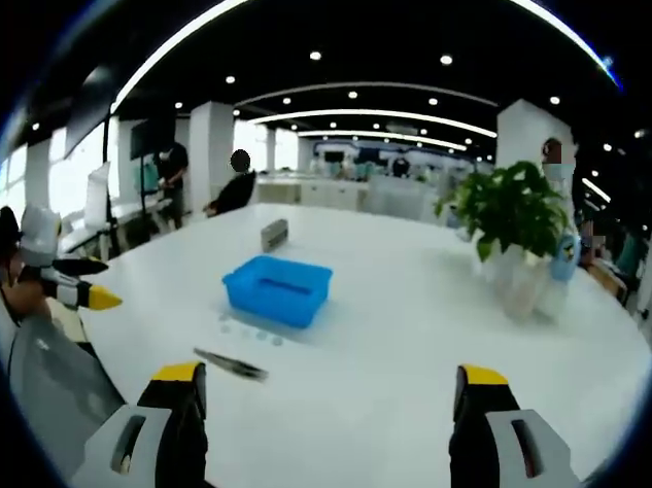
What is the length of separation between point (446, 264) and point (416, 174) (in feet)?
16.48

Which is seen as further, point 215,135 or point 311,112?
point 311,112

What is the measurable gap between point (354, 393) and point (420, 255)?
502 millimetres

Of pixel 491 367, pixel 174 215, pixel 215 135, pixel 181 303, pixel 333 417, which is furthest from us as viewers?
pixel 215 135

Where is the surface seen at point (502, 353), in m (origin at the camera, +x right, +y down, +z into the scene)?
(0.295, 0.176, 0.241)

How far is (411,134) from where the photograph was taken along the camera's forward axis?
4.67 meters

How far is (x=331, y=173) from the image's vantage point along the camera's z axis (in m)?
5.30

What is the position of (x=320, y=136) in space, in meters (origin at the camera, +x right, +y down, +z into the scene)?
(-0.143, -2.864, 5.311)

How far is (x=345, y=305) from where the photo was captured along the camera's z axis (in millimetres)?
383

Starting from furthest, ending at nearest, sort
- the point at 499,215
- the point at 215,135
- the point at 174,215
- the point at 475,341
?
the point at 215,135 → the point at 174,215 → the point at 499,215 → the point at 475,341

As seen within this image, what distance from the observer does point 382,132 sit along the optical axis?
15.927 feet

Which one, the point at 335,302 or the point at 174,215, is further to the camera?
the point at 174,215

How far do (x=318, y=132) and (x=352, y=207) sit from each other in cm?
359.4

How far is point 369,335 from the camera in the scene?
1.017ft

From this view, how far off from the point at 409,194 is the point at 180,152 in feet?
7.91

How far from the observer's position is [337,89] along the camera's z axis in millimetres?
3336

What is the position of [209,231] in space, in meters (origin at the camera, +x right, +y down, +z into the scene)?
(-0.452, -0.056, 0.766)

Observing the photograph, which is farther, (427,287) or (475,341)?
(427,287)

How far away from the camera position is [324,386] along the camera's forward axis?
0.724 feet

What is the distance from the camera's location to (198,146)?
10.727ft

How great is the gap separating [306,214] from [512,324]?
92.2cm

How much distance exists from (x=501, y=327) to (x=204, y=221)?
1.11 meters

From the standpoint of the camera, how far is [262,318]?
33.4cm
